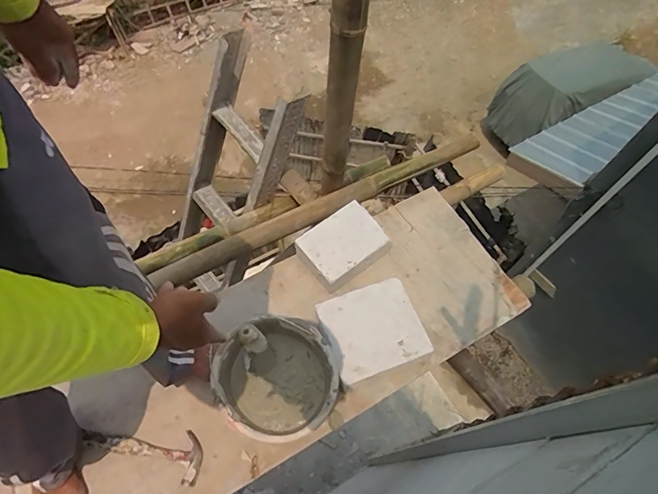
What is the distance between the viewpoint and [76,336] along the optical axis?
34.2 cm

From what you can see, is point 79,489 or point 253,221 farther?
point 253,221

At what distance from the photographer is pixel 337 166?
3.772 ft

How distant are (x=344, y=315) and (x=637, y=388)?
65.4 centimetres

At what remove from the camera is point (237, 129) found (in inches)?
54.61

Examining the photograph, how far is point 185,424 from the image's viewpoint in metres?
0.96

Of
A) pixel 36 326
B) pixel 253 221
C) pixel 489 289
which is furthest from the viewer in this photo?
pixel 253 221

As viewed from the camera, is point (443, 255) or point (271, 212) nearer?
point (443, 255)

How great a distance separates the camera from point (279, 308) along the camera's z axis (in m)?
1.09

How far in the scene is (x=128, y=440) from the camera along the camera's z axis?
936mm

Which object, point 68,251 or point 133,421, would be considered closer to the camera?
point 68,251

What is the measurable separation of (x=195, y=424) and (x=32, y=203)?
25.68 inches

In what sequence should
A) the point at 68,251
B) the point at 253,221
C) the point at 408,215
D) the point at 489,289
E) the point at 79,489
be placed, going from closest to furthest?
the point at 68,251
the point at 79,489
the point at 489,289
the point at 408,215
the point at 253,221

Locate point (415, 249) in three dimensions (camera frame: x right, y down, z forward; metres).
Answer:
(0.235, 0.006, 1.174)

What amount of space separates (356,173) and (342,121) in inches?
20.38

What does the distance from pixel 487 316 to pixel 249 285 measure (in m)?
0.61

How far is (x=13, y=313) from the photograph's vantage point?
29.8 cm

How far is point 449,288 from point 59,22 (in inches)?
37.52

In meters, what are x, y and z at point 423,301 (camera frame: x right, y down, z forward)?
(0.246, 0.140, 1.115)

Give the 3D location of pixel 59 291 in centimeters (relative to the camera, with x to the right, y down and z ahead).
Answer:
(-21.7, 3.6, 36.0)

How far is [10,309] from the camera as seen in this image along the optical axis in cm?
29.6

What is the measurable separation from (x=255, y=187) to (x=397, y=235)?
47.5 centimetres

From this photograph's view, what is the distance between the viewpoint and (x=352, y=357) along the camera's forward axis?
3.159ft
